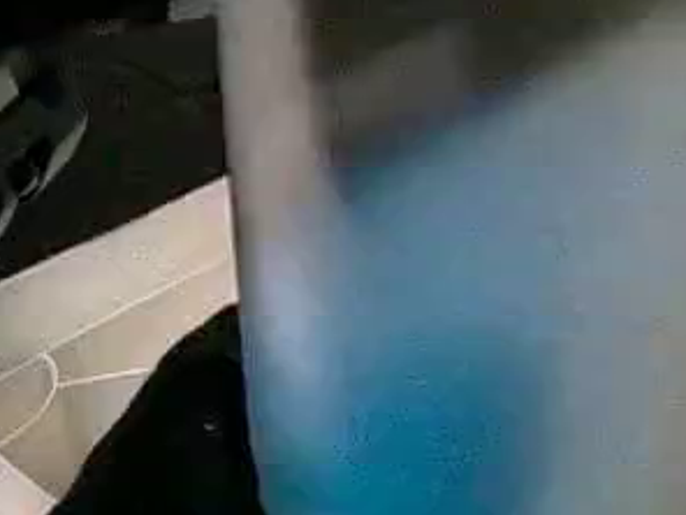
**Question:** Quick one: the surface at (98, 421) or the surface at (633, 472), which is farther out from the camera?
**Answer:** The surface at (98, 421)

**Question:** What's the depth to the surface at (381, 476)? Give it in centimeters. No need to be exact.
**Answer:** 7 centimetres

**Question:** Find the distance between the surface at (638, 404) and the camera. Give it in centimeters. No need to be exact.
**Answer:** 6 centimetres

**Question:** So how far away from us is the surface at (562, 344) in this picture? Give it in centimeters. No need to be exact.
**Answer:** 6 centimetres

**Question:** how far is it the surface at (165, 418) to the surface at (638, 404)
Give it in centimeters. No need to be exact.
**Answer:** 4 centimetres

**Question:** the depth at the surface at (165, 418)? Give it in centimeters. No need to be exact.
**Answer:** 8 centimetres

**Question:** In this picture, how far from the camera is the surface at (562, 455)? Give it in centimeters. No need to be exact.
**Answer:** 6 centimetres

